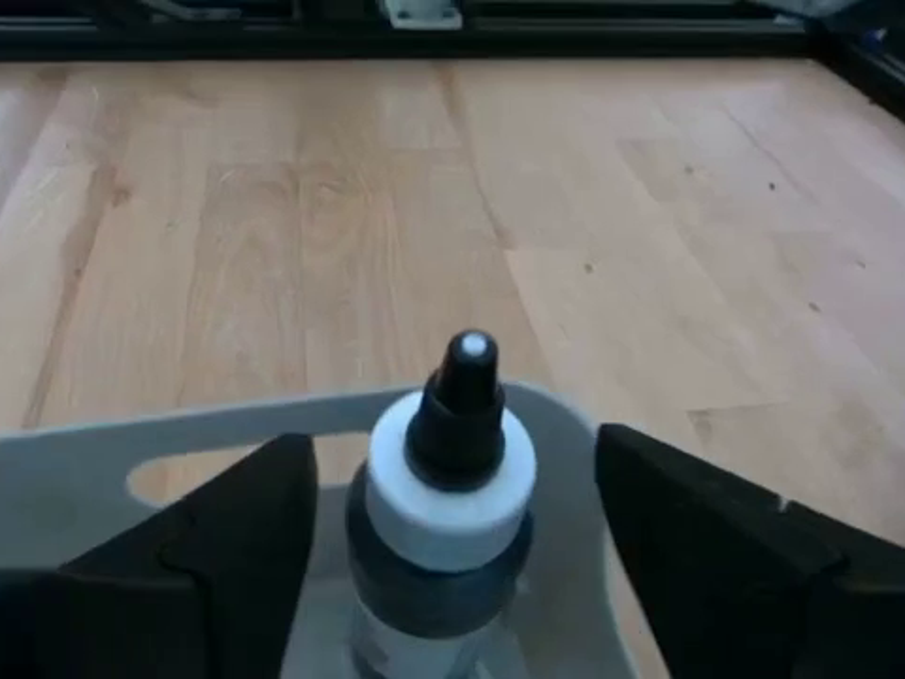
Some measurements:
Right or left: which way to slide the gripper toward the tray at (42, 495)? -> Left
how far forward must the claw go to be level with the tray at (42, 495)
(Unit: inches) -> About 0.4 in
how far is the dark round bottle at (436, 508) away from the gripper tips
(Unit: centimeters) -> About 1.8 cm
